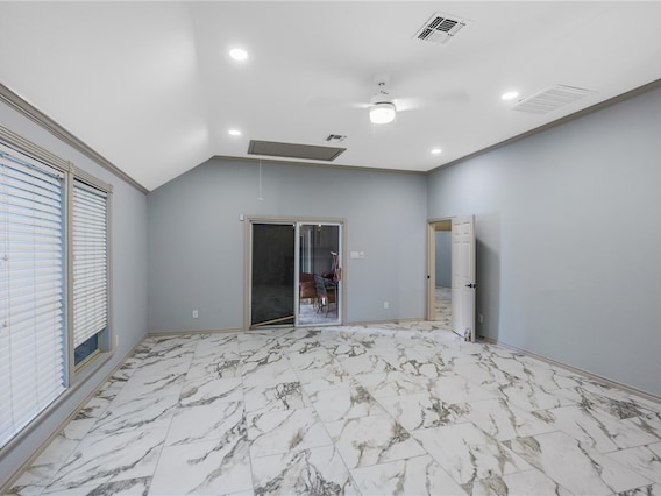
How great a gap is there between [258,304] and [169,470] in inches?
132

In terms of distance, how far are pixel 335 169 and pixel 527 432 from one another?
4392 mm

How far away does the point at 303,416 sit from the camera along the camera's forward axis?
2.65 m

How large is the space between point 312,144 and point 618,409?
4.18m

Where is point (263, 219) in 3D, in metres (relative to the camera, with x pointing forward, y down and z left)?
(5.25, -0.47, 1.10)

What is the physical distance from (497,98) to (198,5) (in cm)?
264

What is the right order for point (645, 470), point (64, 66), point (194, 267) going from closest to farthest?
point (64, 66) < point (645, 470) < point (194, 267)

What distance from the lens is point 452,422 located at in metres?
2.59

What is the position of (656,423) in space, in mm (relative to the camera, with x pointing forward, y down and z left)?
(2595, 1358, -2527)

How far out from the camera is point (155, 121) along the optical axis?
2.87 m

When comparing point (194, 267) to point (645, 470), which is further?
point (194, 267)

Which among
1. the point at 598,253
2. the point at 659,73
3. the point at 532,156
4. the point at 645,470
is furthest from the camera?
the point at 532,156

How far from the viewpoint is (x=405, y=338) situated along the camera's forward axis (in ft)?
16.2

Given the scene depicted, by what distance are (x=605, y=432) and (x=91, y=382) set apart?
423 cm

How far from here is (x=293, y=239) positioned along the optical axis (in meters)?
5.44

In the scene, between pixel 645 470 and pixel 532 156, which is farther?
pixel 532 156

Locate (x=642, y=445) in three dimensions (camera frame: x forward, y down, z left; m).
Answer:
(2.32, 1.37, -2.16)

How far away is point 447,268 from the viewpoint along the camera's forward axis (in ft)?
35.9

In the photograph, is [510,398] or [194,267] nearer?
[510,398]

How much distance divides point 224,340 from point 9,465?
2.92m

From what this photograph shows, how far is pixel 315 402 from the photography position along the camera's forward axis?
290cm

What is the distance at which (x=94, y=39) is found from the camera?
5.58ft

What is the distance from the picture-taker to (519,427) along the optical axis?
8.23 feet
